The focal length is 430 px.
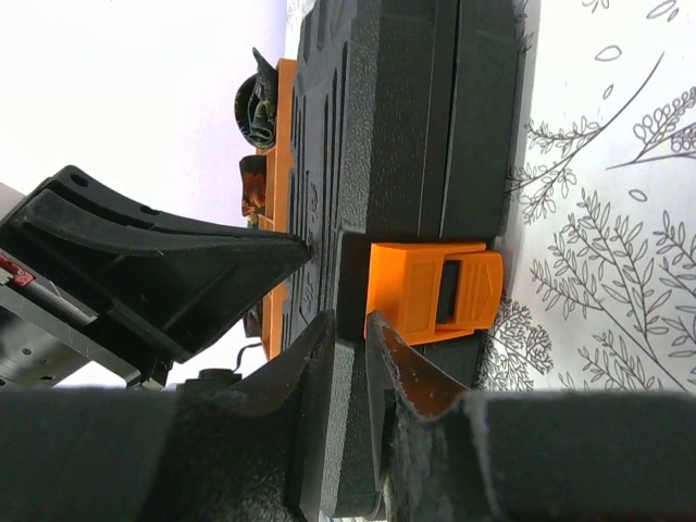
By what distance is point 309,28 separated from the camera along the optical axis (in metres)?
0.210

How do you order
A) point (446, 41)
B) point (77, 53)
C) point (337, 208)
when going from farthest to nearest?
point (77, 53), point (337, 208), point (446, 41)

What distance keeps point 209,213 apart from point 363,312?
686 mm

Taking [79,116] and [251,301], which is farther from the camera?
[79,116]

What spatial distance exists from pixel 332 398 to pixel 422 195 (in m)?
0.089

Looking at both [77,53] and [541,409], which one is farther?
[77,53]

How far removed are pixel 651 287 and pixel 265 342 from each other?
0.508m

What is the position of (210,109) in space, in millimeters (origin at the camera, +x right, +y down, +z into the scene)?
(-251, -278, 750)

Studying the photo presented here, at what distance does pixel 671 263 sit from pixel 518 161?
0.230 feet

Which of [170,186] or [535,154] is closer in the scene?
[535,154]

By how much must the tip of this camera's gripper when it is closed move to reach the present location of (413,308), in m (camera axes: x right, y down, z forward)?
(0.023, -0.004, 0.002)

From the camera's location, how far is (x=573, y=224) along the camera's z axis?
0.138 meters

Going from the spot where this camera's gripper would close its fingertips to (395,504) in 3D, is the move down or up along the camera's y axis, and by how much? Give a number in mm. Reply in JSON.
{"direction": "down", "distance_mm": 21}

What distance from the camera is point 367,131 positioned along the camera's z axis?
147 millimetres

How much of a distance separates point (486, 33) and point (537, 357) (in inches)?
4.57

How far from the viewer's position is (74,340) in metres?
0.181

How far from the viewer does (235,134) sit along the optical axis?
0.770 m

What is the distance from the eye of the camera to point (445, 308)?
0.524 feet

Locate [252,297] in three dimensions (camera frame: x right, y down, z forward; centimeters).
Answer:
(-5.2, 1.6, 22.2)

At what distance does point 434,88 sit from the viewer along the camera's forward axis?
146 mm

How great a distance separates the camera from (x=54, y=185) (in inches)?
7.35

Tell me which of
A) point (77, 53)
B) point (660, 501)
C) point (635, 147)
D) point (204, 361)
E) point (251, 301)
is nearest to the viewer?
point (660, 501)

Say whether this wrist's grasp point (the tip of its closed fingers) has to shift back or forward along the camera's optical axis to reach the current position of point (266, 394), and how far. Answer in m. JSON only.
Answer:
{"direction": "back", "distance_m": 0.074}

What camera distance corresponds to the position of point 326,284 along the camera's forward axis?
18.1 cm

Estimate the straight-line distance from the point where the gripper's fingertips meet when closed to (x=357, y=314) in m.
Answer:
0.014

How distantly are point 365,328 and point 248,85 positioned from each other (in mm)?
423

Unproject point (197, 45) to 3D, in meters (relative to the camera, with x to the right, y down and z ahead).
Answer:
(-0.265, -0.380, 0.724)
